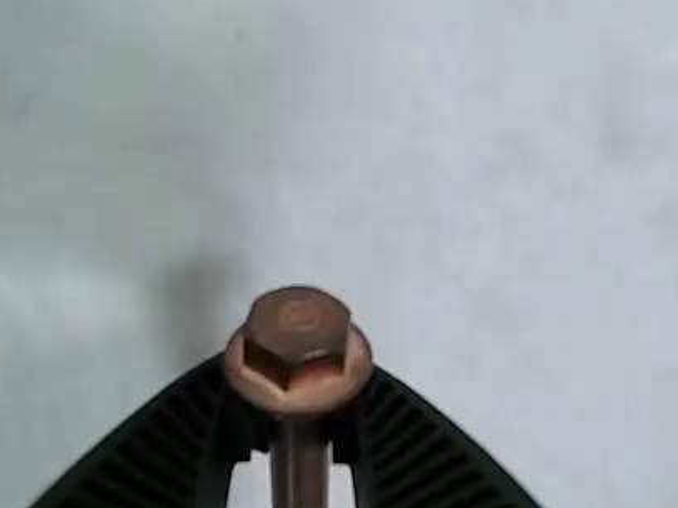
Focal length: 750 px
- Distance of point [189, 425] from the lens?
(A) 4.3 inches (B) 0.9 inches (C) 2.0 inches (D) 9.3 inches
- A
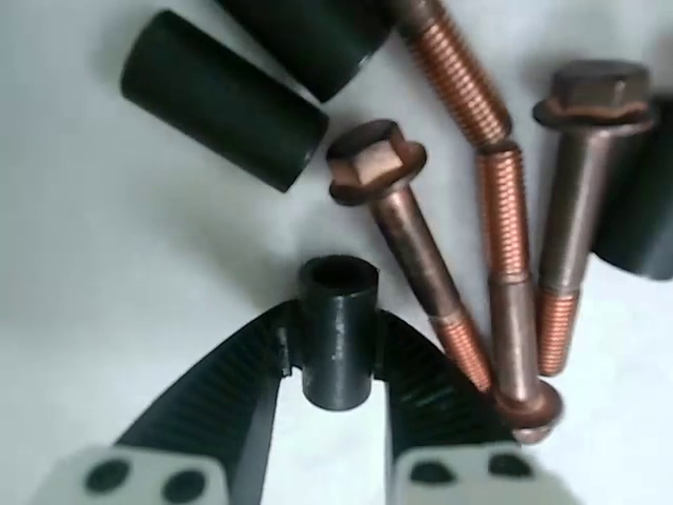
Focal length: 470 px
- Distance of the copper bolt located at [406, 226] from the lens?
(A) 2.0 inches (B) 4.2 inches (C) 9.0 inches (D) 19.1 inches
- B
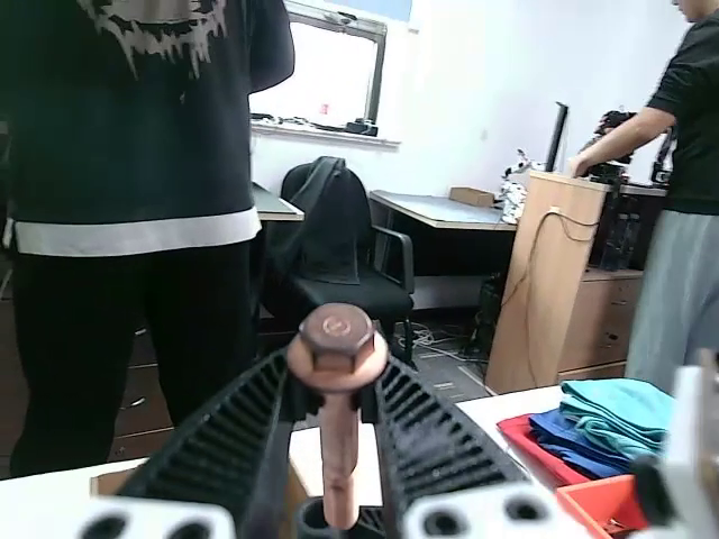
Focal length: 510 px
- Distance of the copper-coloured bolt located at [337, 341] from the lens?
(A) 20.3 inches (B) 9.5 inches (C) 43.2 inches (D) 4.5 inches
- D
